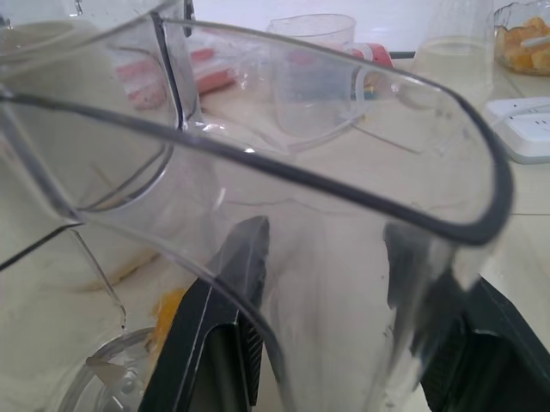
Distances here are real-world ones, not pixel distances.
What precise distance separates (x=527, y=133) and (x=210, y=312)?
0.34 meters

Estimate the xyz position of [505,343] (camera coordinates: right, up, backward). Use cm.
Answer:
(4.2, -2.4, -6.0)

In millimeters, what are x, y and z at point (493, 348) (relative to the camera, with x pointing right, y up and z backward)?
(40, -25, -61)

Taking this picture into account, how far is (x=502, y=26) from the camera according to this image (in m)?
0.46

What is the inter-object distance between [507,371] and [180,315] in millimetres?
60

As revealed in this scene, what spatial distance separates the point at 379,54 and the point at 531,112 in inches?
7.36

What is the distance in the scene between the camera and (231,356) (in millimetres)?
64

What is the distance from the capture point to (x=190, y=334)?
0.195ft

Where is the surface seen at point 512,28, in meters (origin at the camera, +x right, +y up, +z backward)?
(0.318, 0.236, -0.444)

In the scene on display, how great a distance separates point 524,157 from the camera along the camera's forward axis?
0.961 feet

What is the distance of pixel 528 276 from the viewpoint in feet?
0.67

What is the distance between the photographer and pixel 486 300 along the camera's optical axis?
70 mm

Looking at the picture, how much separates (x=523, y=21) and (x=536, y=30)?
38 millimetres

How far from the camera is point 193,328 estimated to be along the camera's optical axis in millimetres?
60

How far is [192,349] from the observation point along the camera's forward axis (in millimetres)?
57

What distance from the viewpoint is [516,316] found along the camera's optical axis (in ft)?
0.22
